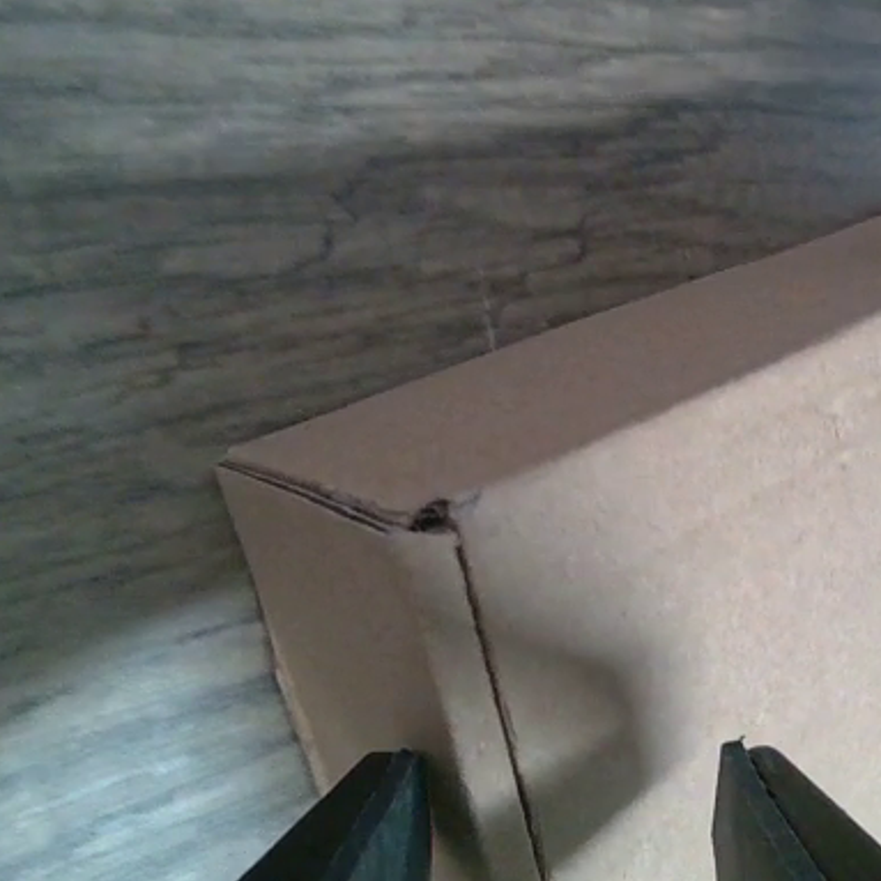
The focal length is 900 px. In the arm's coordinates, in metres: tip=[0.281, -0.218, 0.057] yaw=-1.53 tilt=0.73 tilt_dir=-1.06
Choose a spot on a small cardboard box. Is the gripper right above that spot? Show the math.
Small cardboard box: pixel (746, 502)
Going straight down, the gripper lands at: (574, 803)
Error right in the picture ≈ 0.023 m
Error up in the picture ≈ 0.030 m
Picture right, in the arm's axes = (cos(yaw), sin(yaw)) = (cos(-1.53), sin(-1.53)) = (0.041, -0.999)
Picture up, in the arm's axes = (-sin(yaw), cos(yaw)) = (0.999, 0.041)
Move = error right × picture right + error up × picture up = 0.023 × (0.041, -0.999) + 0.030 × (0.999, 0.041) = (0.031, -0.022) m
Target = tip + move = (0.281, -0.218) + (0.031, -0.022) = (0.312, -0.240) m
Distance to move = √(0.031² + (-0.022)²) = 0.038 m
Lined up (within 0.02 m)? 0.038 ≥ 0.02, so no
